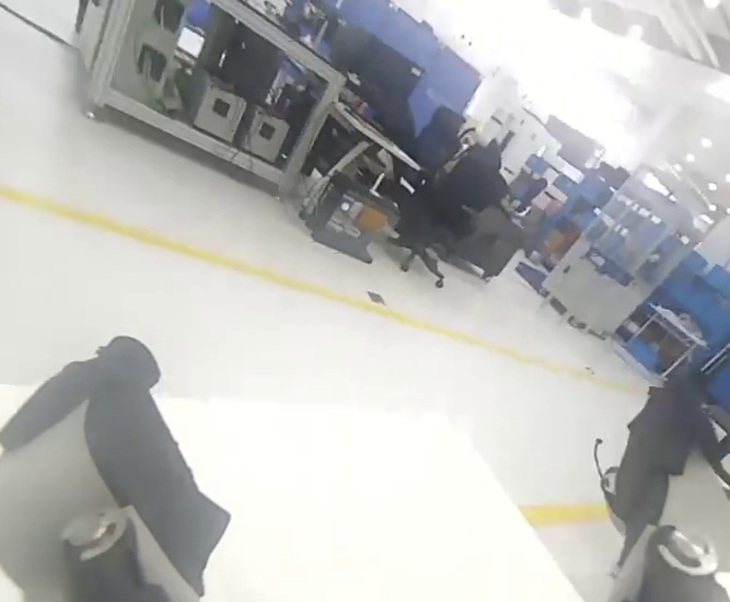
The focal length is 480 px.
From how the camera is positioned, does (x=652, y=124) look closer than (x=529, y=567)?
No

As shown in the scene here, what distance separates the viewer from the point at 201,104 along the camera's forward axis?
3188 millimetres

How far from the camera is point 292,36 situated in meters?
3.24

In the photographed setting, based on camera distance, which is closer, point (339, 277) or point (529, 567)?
point (529, 567)

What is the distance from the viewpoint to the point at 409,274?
3.87 m

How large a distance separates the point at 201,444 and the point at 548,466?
2432 millimetres

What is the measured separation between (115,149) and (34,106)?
36.0 cm

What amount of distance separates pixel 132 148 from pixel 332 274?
4.069ft

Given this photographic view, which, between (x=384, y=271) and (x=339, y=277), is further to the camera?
(x=384, y=271)

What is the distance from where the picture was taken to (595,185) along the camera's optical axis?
237.62 inches

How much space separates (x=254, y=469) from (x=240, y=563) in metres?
0.13

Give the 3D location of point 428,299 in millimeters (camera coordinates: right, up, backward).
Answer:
(498, -19, -3654)

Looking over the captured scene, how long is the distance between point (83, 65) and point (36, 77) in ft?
1.85

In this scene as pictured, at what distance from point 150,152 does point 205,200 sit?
42.5 centimetres

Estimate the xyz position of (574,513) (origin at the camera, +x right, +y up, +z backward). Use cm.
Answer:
(107.0, -108.9, -224.7)

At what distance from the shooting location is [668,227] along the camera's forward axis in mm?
5759

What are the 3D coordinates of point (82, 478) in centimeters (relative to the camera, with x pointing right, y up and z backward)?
(-4.8, -3.1, -8.4)

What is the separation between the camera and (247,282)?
2417mm

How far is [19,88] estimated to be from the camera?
2.79 meters

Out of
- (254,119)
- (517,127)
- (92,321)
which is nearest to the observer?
(92,321)

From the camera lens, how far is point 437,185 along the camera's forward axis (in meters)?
4.20

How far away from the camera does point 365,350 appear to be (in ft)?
8.16

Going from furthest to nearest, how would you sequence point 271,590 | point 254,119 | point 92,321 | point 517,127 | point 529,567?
point 517,127 > point 254,119 > point 92,321 > point 529,567 > point 271,590
